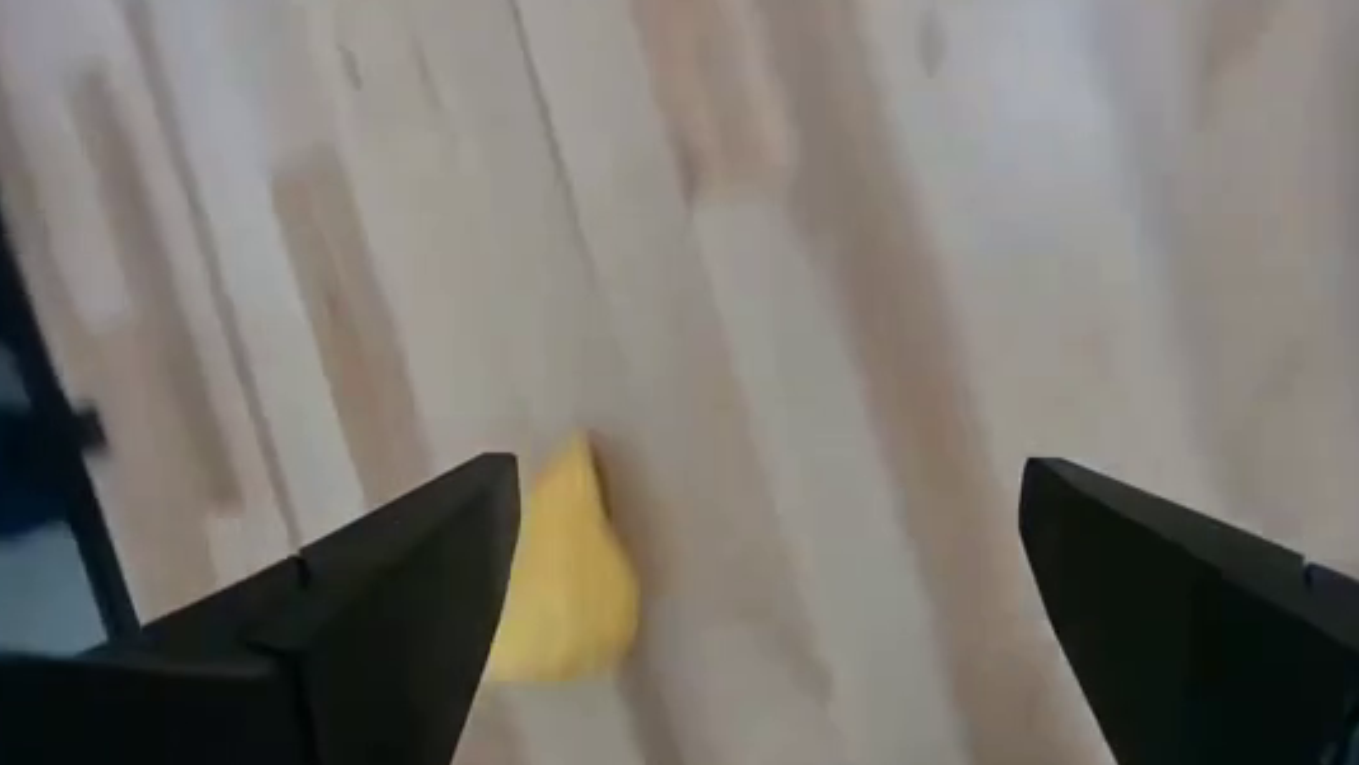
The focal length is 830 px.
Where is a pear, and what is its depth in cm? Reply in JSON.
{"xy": [562, 575], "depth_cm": 30.4}
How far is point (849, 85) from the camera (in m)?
0.312
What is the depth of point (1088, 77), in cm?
29.5
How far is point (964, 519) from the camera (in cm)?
31.4
